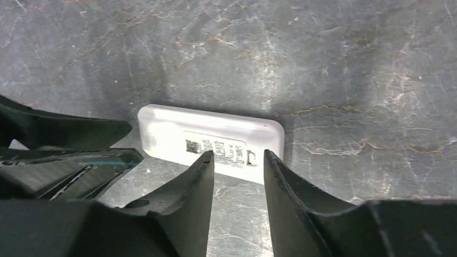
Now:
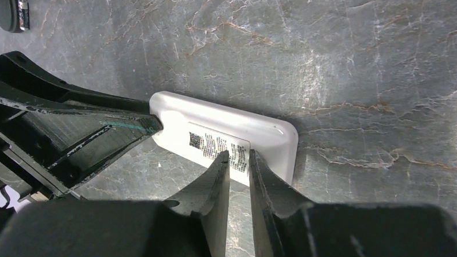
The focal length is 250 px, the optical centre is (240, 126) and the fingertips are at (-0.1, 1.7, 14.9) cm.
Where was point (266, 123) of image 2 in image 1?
[257, 124]
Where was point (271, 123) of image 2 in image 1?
[262, 124]
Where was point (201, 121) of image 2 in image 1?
[196, 128]
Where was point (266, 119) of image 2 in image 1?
[257, 120]
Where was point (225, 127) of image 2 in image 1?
[221, 132]
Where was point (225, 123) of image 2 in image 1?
[220, 128]
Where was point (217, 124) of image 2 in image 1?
[212, 129]
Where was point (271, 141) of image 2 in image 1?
[264, 139]
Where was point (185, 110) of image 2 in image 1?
[177, 120]
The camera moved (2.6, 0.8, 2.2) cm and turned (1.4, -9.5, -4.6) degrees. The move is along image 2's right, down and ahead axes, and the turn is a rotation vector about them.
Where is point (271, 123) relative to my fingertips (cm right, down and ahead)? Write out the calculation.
Same point in image 1: (262, 124)
Lens distortion: small
Without the rotation = (262, 124) rotated by (-1.4, 9.5, 4.6) degrees = (305, 134)
Parallax in x = 305 - 271 = 34 px
Pixels from centre = 305 - 240 = 65 px
Depth = (focal length * move right - pixels from centre * move ahead) / parallax = (250 * 2.6 - 65 * 2.2) / 34 = (650 - 143) / 34 = 507 / 34 = 14.9 cm
Right of the camera = (x - centre x) * depth / focal length = (271 - 240) * 14.9 / 250 = 1.8 cm
Down from the camera = (y - centre y) * depth / focal length = (123 - 126) * 14.9 / 250 = -0.2 cm
From the fingertips = (right, down, depth) - fingertips = (1.8, -0.2, 14.9) - (-0.1, 1.7, 14.9) = (1.9, -1.9, 0.0) cm
If I closed now, would that point be between the fingertips? maybe
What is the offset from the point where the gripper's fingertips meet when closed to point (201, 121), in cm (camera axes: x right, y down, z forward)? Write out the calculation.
Same point in image 1: (196, 128)
Lens distortion: small
Without the rotation = (196, 128) rotated by (-1.4, 9.5, 4.6) degrees = (238, 132)
Parallax in x = 238 - 201 = 37 px
Pixels from centre = 238 - 240 = -2 px
Depth = (focal length * move right - pixels from centre * move ahead) / parallax = (250 * 2.6 - (-2) * 2.2) / 37 = (650 - (-4.4)) / 37 = 654.4 / 37 = 17.7 cm
Right of the camera = (x - centre x) * depth / focal length = (201 - 240) * 17.7 / 250 = -2.8 cm
Down from the camera = (y - centre y) * depth / focal length = (121 - 126) * 17.7 / 250 = -0.4 cm
From the fingertips = (right, down, depth) - fingertips = (-2.8, -0.4, 17.7) - (-0.1, 1.7, 14.9) = (-2.7, -2.1, 2.8) cm
If I closed now, would that point be between the fingertips? no
